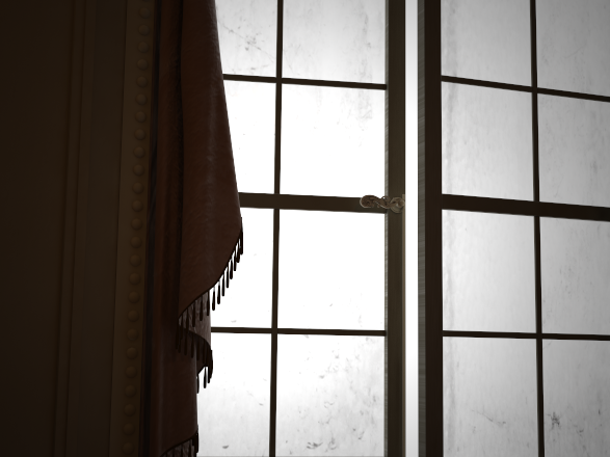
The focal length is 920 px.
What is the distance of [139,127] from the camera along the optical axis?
197cm

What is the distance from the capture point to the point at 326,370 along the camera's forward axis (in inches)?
88.9

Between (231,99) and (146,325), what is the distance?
2.18 feet

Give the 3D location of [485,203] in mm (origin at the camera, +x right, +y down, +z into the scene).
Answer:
(446, -63, 2292)

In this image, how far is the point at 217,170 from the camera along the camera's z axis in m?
1.89

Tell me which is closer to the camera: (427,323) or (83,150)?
(83,150)

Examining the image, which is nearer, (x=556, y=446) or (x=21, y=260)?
(x=21, y=260)

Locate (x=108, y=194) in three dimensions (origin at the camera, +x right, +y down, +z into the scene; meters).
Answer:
(-0.41, -0.07, 1.93)

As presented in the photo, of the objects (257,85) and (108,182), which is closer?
(108,182)

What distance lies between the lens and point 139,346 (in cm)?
192

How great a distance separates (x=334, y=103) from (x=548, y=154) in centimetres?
57

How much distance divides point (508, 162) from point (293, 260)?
0.60 meters

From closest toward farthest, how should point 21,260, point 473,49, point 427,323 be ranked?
point 21,260 → point 427,323 → point 473,49

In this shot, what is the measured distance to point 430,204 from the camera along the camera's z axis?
2225mm

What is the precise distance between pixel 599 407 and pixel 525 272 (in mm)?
394

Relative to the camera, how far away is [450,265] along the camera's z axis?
2.25 m

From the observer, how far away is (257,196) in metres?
2.27

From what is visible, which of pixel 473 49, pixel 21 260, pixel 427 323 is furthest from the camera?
pixel 473 49

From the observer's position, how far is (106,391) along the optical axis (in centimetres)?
189

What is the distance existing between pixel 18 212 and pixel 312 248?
748 millimetres

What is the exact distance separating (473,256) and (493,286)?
0.09 meters

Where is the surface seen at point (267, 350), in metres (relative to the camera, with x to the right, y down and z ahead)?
(-0.09, 0.30, 2.24)

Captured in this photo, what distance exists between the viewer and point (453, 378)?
7.25ft
